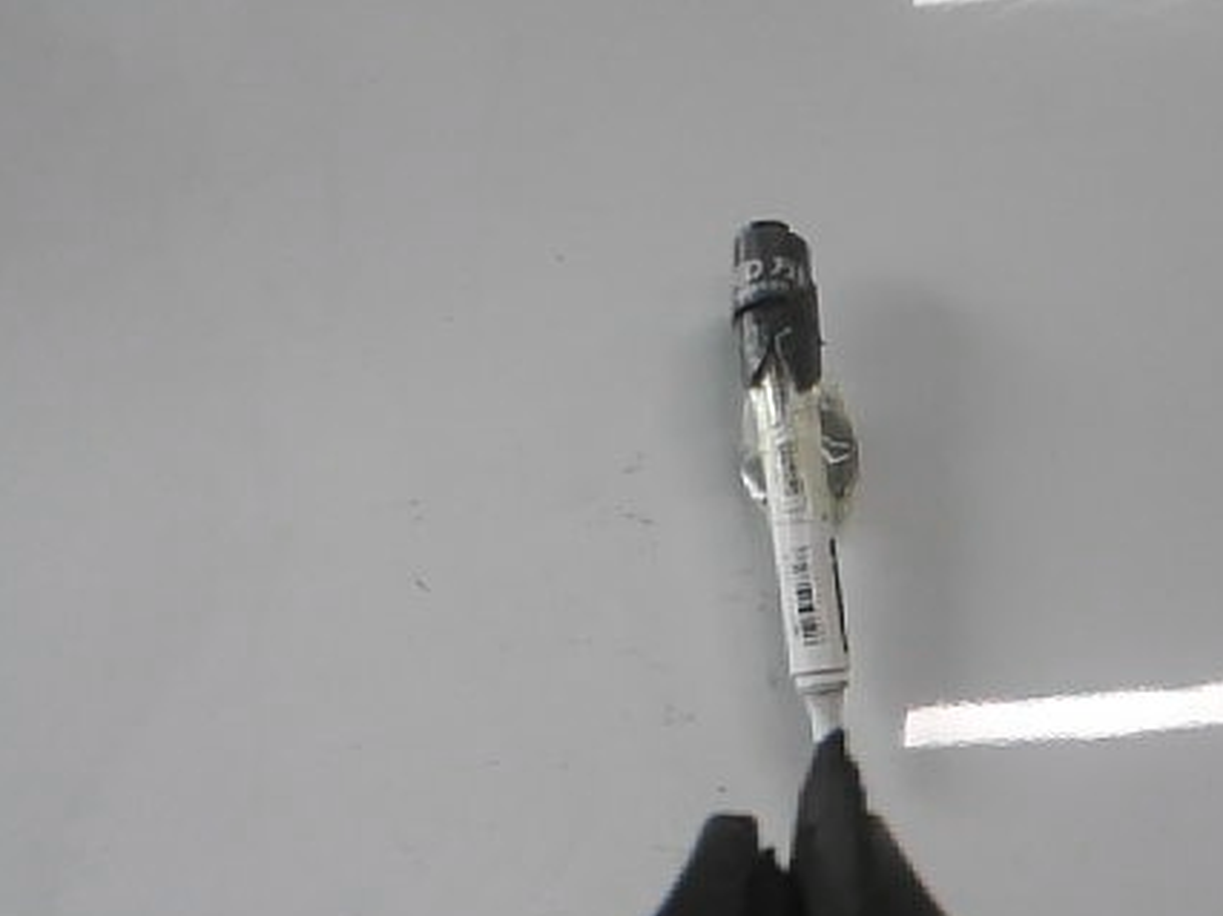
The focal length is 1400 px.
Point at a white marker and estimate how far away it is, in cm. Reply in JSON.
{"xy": [805, 558], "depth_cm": 33.8}
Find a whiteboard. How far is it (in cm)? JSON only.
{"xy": [314, 400], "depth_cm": 36.5}
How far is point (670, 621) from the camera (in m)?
0.359
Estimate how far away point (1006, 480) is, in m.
0.366
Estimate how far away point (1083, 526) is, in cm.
36.4
